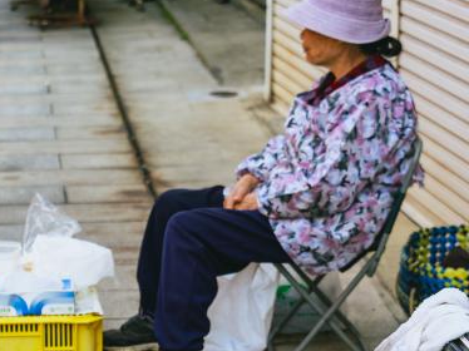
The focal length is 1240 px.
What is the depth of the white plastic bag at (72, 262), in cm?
521.5
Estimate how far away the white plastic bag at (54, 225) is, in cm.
568.4
